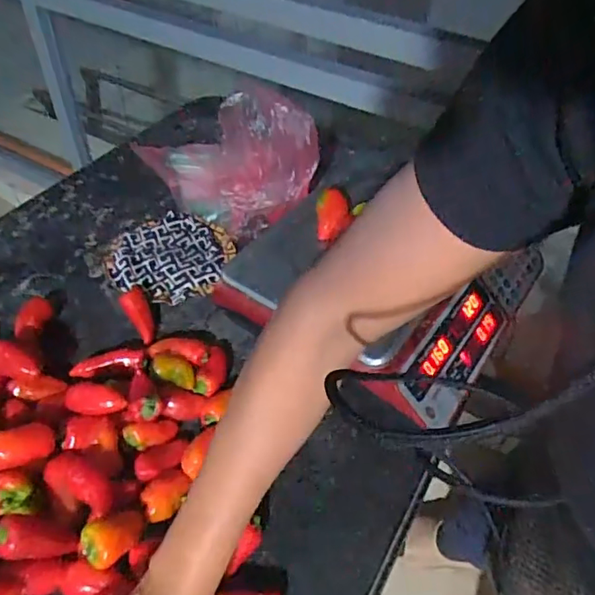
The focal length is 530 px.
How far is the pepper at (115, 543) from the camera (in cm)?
47.7
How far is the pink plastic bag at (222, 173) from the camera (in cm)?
81.3
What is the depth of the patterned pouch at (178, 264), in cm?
78.1
